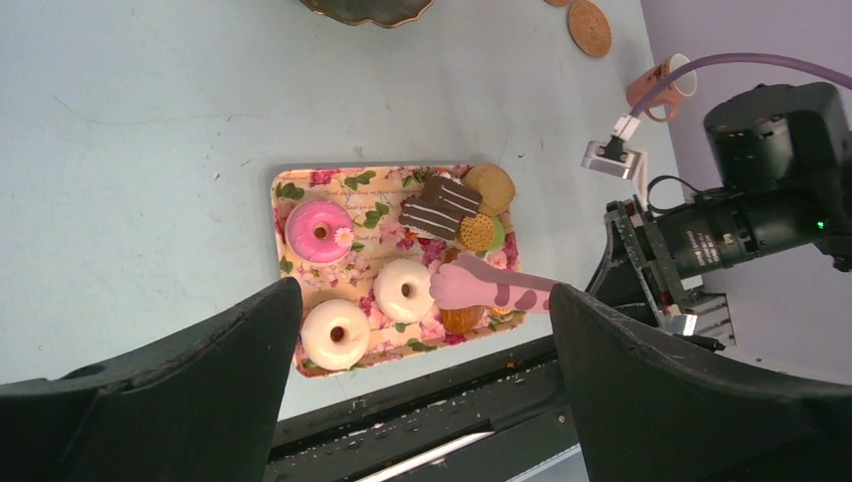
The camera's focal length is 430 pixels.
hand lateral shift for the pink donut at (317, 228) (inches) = left by 4.4
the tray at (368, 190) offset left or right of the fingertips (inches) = left by 2.6
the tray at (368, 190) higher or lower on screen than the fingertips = higher
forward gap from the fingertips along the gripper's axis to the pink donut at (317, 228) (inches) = 8.4
